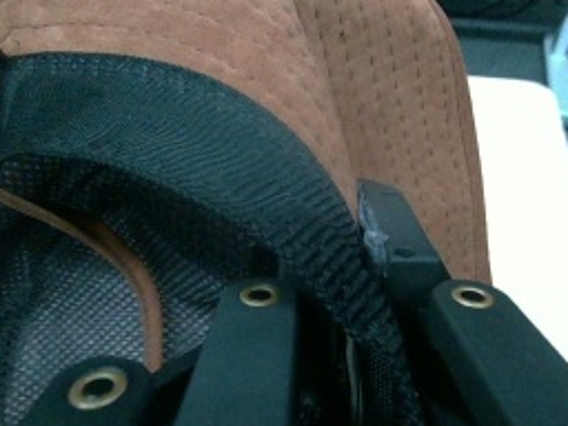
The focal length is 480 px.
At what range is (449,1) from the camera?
1934mm

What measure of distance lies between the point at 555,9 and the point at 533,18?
118mm

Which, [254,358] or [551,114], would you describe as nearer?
[254,358]

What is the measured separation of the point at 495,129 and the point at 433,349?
378 mm

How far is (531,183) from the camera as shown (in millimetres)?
357

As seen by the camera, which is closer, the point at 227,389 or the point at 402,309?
the point at 227,389

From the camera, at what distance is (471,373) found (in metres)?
0.06

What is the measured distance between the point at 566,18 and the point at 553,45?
9.9 cm

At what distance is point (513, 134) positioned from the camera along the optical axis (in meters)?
0.40

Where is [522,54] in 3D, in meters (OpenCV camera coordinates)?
(0.829, -0.551, 1.641)

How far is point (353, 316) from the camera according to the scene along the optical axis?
74mm

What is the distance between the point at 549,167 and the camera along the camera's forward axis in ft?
1.21

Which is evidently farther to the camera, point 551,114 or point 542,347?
point 551,114

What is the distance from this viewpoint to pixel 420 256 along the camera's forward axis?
3.13 inches

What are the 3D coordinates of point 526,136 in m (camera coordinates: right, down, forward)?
(0.202, -0.064, 0.395)

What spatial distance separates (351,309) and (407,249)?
1.5 centimetres

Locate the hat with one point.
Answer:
(265, 56)

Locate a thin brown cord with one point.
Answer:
[103, 238]

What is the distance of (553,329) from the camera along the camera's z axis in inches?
10.87
